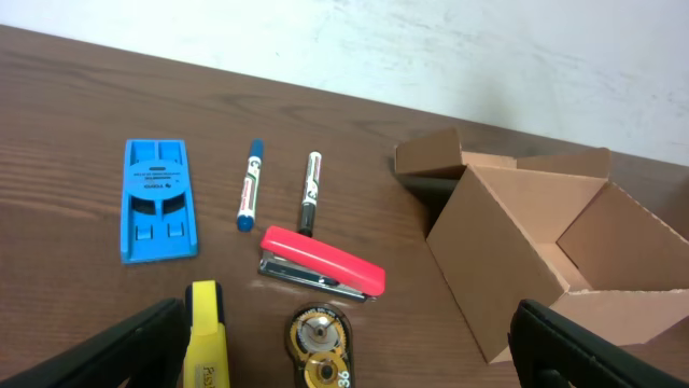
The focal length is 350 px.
How far must you still advance to be level with the blue case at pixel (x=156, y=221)? (Unit: inches)
=> That'd be 6.9 inches.
Please report the left/right offset of the yellow highlighter from the gripper. (Unit: inches)
=> 3.2 inches left to line up with the yellow highlighter.
At what distance from the camera does the yellow highlighter appear? (Unit: inches)
=> Somewhere near 8.1 inches.
Which way is the blue case, left or right of the gripper jaws?
=> Left, as far as I can tell.
tell me up or down in the wrist image to point at the yellow highlighter
=> Move down in the image.
